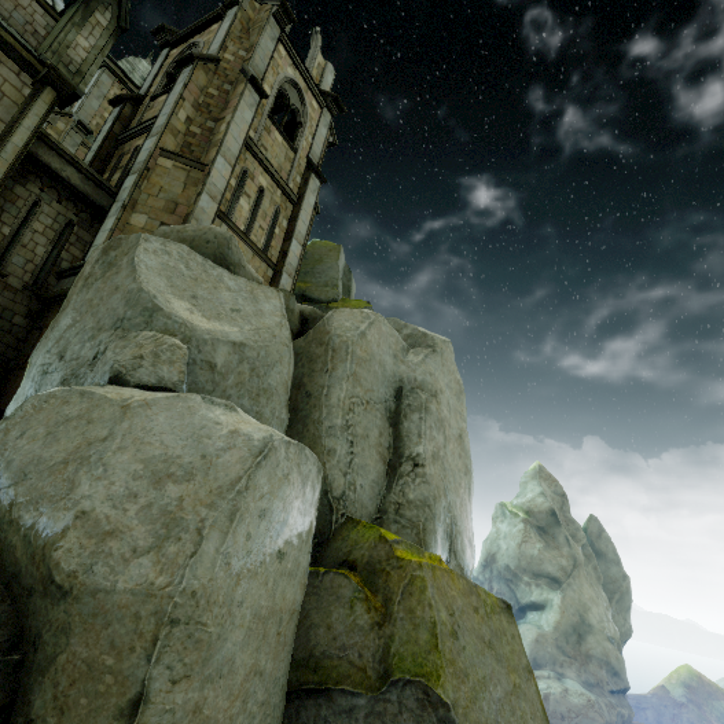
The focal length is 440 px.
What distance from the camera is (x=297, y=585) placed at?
6722 millimetres

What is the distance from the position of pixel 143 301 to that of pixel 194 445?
4022 mm

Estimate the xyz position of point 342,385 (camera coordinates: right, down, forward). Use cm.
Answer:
(-51, 65, 1177)

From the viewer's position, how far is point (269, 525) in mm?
5877

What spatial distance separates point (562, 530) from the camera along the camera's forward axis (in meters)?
53.1

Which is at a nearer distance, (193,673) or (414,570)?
(193,673)

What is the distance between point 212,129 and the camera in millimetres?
15970

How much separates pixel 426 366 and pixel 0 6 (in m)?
17.7

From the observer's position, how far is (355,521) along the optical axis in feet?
34.0

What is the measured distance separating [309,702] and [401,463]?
258 inches

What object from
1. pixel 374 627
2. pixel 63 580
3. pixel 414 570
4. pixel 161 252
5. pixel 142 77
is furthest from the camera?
pixel 142 77

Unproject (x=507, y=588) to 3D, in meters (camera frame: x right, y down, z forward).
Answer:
(17.82, 27.79, 52.28)

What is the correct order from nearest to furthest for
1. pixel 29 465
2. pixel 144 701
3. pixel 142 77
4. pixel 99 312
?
pixel 144 701 → pixel 29 465 → pixel 99 312 → pixel 142 77

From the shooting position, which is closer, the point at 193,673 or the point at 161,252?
the point at 193,673

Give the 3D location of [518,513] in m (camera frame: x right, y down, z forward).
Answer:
(20.71, 20.05, 56.82)

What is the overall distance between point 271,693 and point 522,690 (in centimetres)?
496

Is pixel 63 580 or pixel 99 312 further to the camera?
pixel 99 312

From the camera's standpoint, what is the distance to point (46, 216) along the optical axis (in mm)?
12831

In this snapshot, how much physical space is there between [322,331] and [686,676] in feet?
253

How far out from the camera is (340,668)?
6.96m

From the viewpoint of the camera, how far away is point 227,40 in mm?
17632

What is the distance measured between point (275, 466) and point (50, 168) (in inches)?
484

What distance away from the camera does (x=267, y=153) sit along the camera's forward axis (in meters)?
17.9
